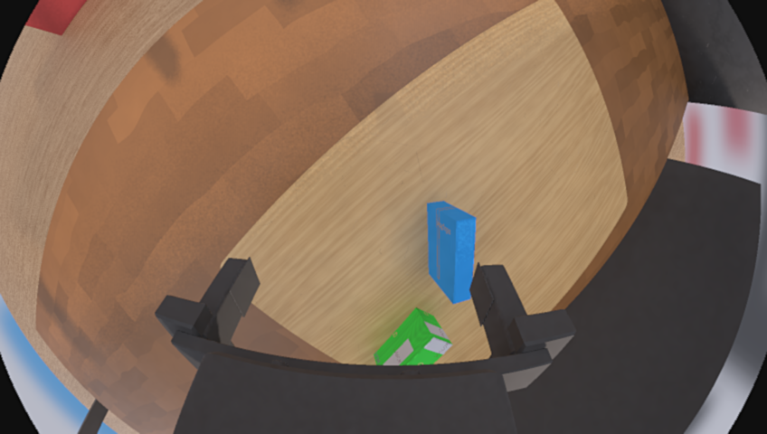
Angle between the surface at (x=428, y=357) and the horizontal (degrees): 0 degrees
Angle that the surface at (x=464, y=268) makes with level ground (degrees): 0 degrees
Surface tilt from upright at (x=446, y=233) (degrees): 0 degrees
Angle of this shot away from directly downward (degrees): 21 degrees
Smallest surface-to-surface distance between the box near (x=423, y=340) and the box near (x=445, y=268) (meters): 0.035 m
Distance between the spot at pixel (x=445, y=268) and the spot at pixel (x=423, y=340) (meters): 0.065 m
